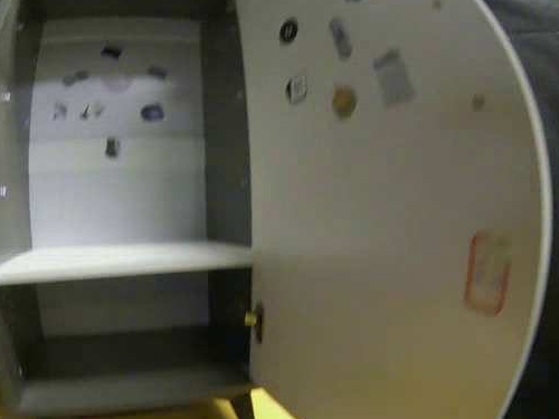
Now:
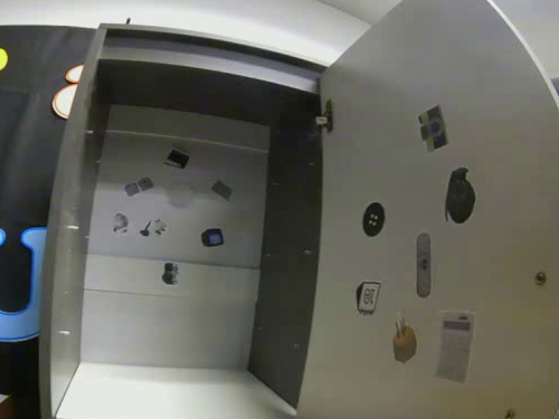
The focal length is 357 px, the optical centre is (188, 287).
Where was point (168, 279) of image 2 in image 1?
[111, 154]
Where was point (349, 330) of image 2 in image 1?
[285, 133]
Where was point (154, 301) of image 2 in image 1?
[99, 175]
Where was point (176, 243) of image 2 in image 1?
[116, 121]
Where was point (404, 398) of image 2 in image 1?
[353, 162]
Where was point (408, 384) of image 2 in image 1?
[353, 145]
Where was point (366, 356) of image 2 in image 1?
[305, 146]
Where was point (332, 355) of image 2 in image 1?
[275, 167]
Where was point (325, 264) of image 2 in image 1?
[254, 91]
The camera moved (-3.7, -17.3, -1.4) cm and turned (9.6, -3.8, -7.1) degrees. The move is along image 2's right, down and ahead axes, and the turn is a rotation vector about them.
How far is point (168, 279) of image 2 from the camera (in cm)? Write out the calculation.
Match in image 1: (111, 154)
Lens distortion: too large to triangulate
Depth by eye ~ 72.3 cm
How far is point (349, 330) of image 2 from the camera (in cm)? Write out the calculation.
Match in image 1: (285, 133)
Lens distortion: too large to triangulate
Depth by eye ~ 38.4 cm
